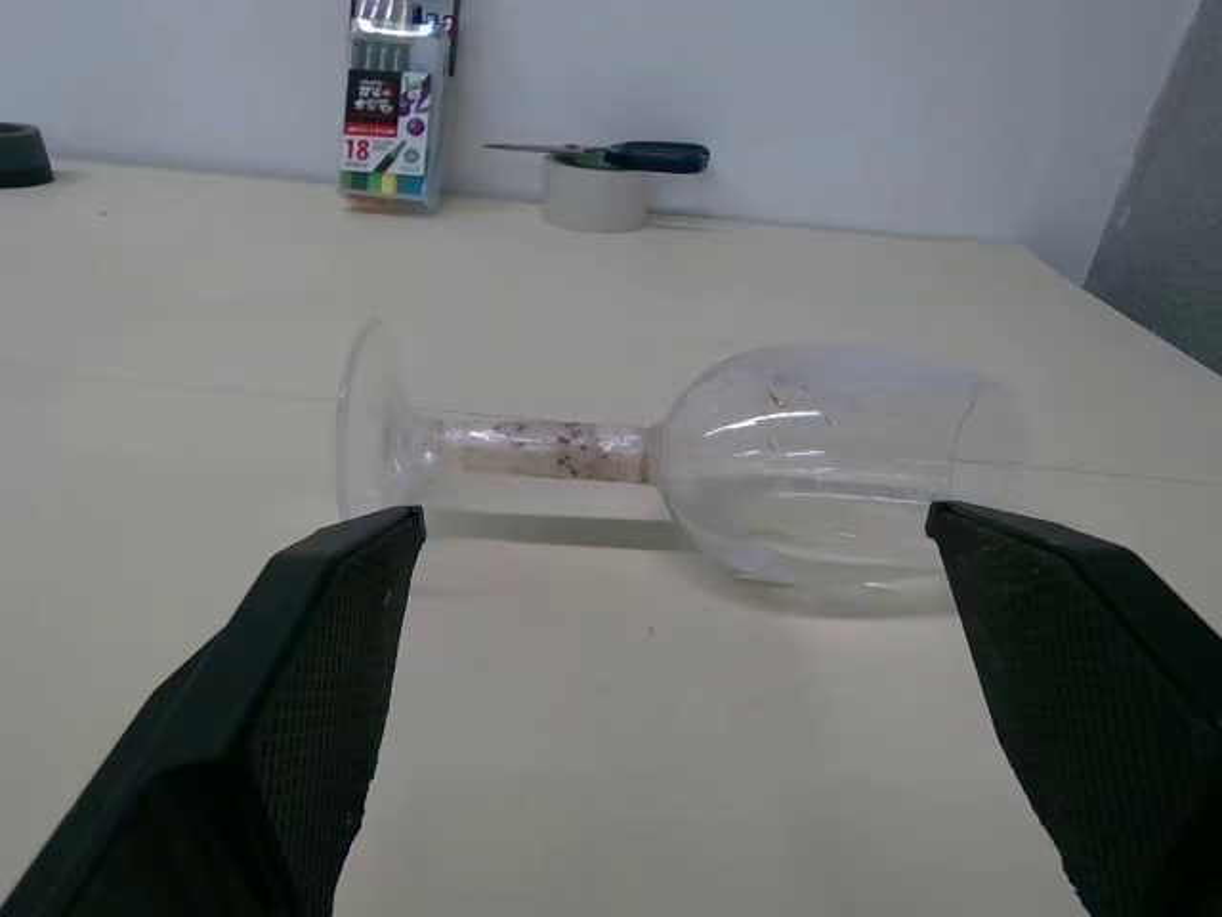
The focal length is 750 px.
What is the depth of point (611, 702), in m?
0.19
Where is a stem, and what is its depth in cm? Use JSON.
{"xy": [461, 440], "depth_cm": 22.7}
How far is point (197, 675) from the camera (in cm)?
6.3
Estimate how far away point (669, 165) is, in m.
0.60
